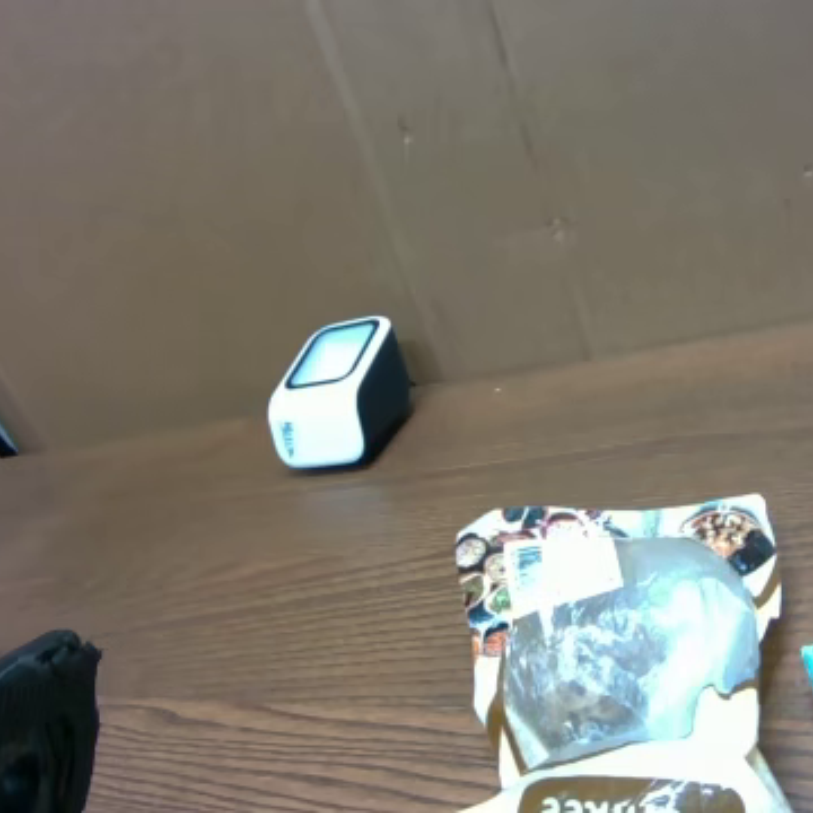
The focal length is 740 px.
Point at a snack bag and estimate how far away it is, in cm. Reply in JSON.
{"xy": [615, 619], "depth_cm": 29.0}
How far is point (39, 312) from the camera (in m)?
0.858
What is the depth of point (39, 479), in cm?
83.8
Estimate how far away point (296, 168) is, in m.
0.651
